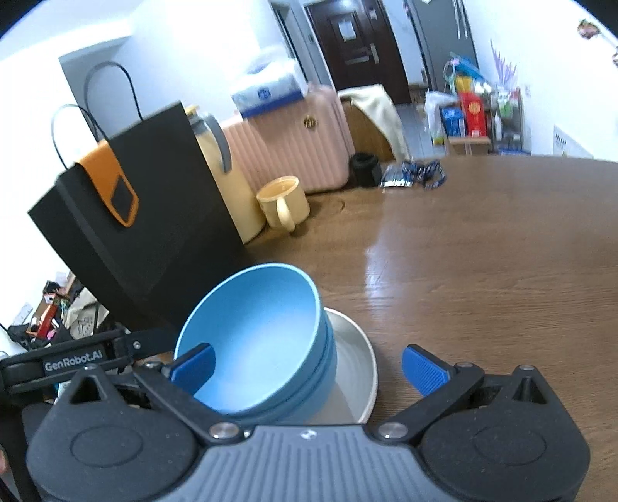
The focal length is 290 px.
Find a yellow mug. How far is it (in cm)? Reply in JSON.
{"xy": [282, 199], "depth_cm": 54.9}
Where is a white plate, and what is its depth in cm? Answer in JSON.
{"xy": [350, 401], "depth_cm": 28.1}
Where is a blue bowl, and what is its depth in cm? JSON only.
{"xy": [262, 321], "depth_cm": 30.8}
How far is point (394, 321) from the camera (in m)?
0.36
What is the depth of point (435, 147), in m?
2.42
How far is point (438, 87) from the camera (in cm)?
224.6
